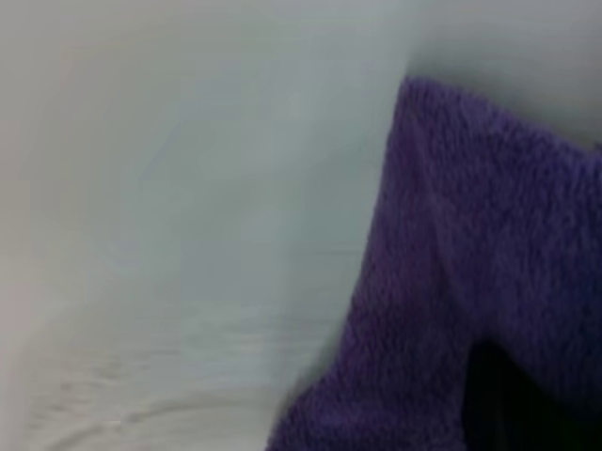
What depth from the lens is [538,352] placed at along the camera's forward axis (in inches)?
4.63

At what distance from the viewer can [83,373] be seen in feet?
0.494

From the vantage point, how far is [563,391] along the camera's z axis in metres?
0.112

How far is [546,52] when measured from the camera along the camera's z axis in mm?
113

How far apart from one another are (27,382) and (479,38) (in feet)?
0.461

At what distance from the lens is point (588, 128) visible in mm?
113

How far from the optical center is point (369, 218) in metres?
0.127

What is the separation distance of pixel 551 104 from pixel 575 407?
0.059 meters

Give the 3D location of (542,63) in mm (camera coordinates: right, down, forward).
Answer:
(48, -33, 113)

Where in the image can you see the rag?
(469, 283)

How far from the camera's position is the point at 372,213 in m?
0.127

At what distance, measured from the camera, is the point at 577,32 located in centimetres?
11.1

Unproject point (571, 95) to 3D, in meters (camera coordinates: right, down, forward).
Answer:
(0.054, -0.026, 0.113)
